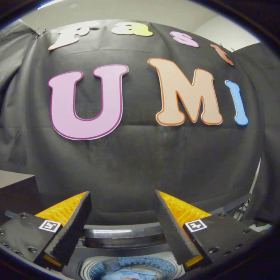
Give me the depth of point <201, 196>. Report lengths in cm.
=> 46.9
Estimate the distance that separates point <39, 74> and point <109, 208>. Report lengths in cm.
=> 74.3
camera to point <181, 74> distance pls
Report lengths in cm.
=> 42.5
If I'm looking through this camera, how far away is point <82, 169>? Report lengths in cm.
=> 40.5
